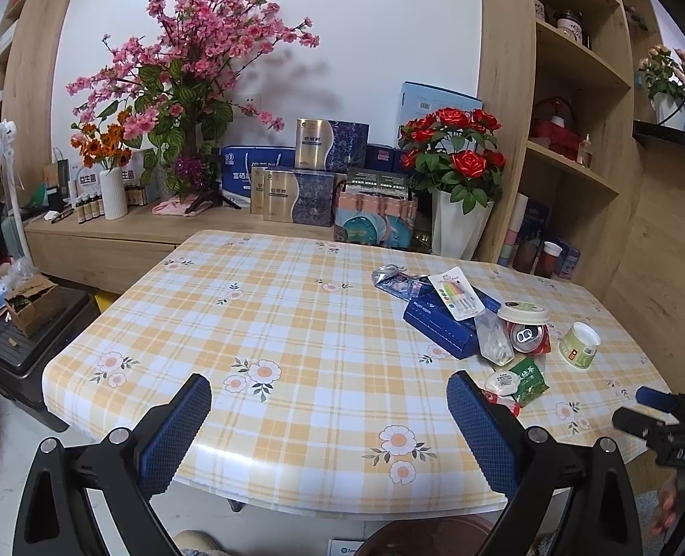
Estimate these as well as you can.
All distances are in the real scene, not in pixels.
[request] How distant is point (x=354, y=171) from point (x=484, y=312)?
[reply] 0.592 metres
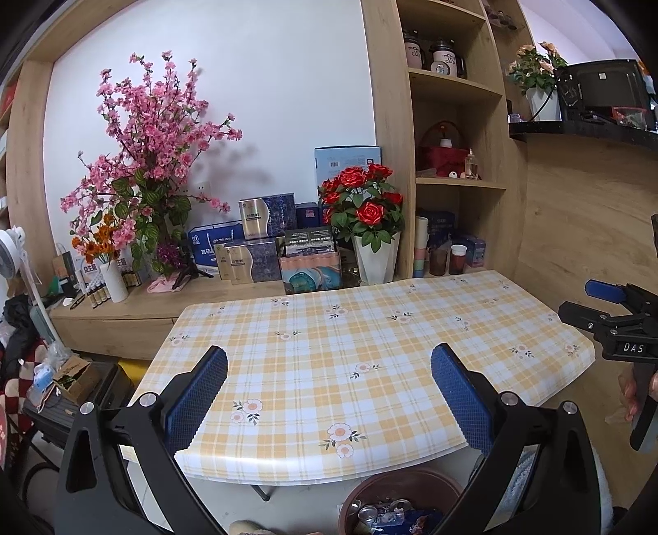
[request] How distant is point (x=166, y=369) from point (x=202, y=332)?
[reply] 0.170 metres
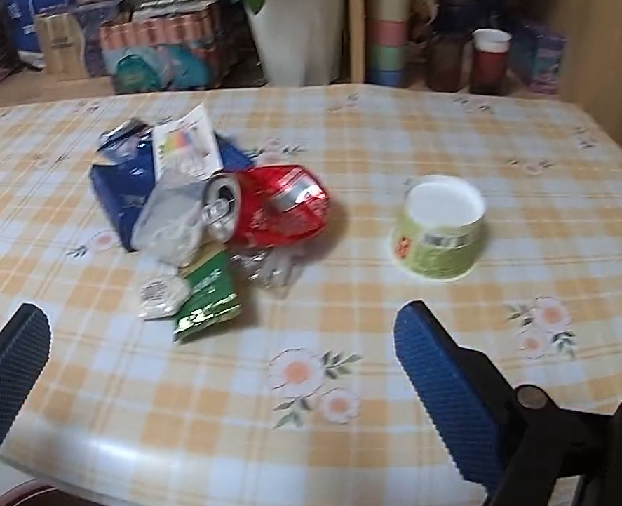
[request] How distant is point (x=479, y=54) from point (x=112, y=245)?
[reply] 0.629 metres
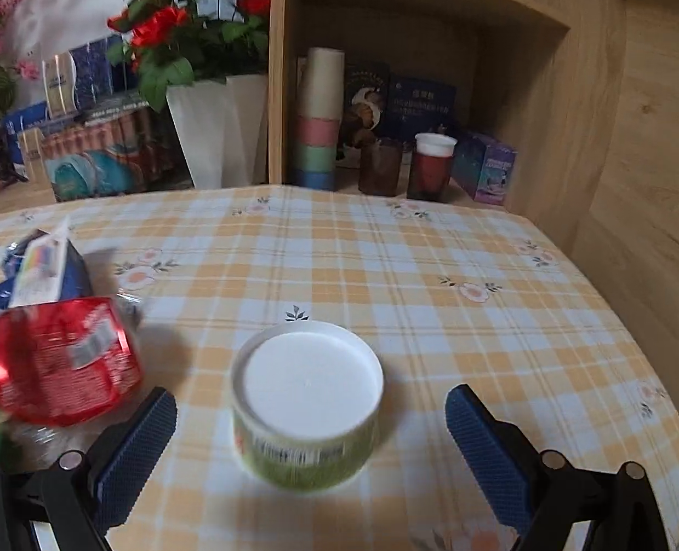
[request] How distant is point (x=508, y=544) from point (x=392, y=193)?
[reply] 0.506 metres
